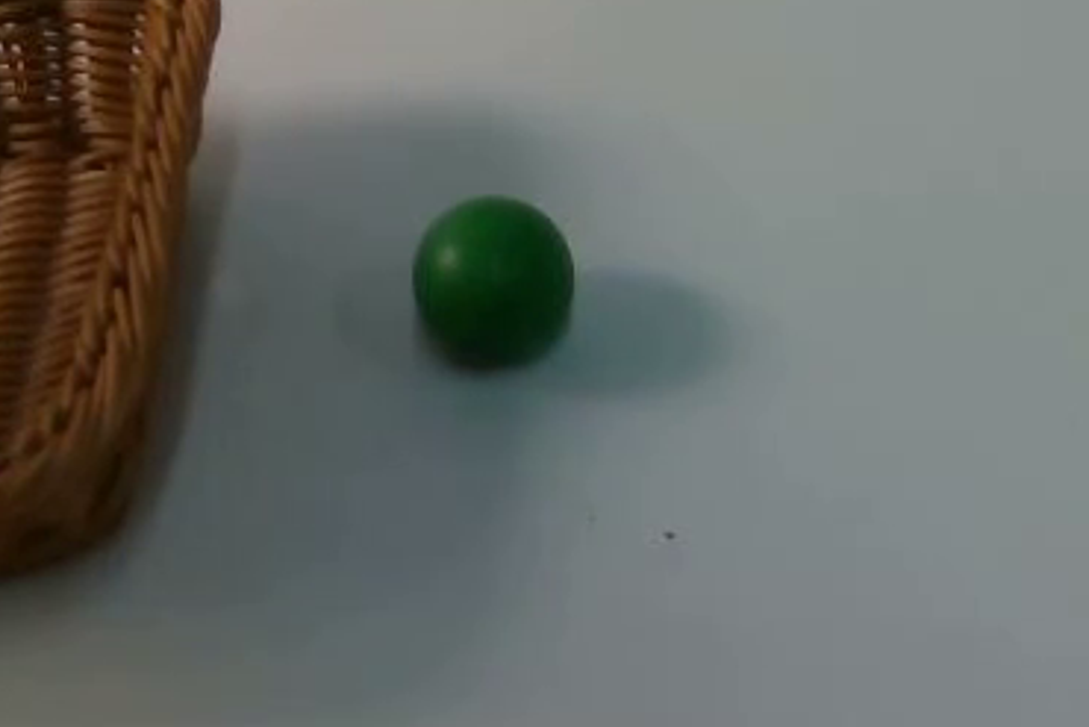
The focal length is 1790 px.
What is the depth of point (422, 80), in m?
0.573
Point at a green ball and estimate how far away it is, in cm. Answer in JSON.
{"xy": [495, 272], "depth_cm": 47.0}
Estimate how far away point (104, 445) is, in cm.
42.7
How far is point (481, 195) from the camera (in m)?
0.538
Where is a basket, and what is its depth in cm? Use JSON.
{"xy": [25, 80], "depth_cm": 53.3}
